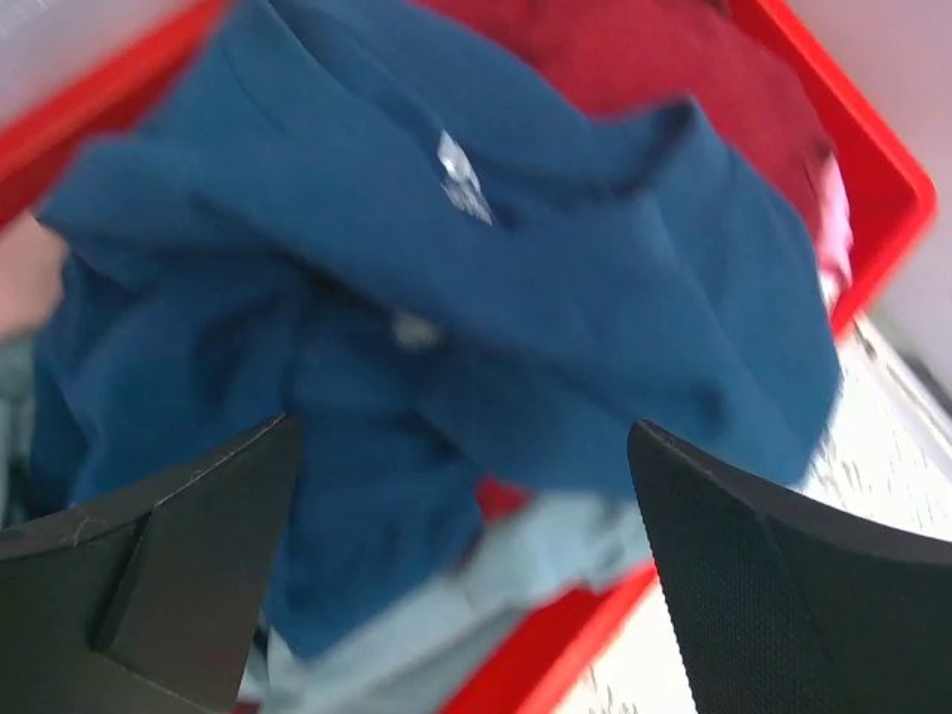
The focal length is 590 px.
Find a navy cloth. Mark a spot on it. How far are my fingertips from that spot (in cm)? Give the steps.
Where the fingertips would meet: pixel (458, 433), depth ≈ 14.9 cm
Navy cloth: pixel (619, 256), depth ≈ 16.3 cm
Forward = object depth - fingertip depth = 16.3 - 14.9 = 1.4 cm
Right of the fingertips ≈ 4.5 cm
Down from the fingertips ≈ -4.8 cm
Straight-line distance = √(forward² + right² + down²) = √(1.4² + 4.5² + (-4.8)²) = 6.7 cm
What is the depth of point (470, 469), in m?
0.189
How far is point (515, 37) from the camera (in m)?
0.232
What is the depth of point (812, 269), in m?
0.210
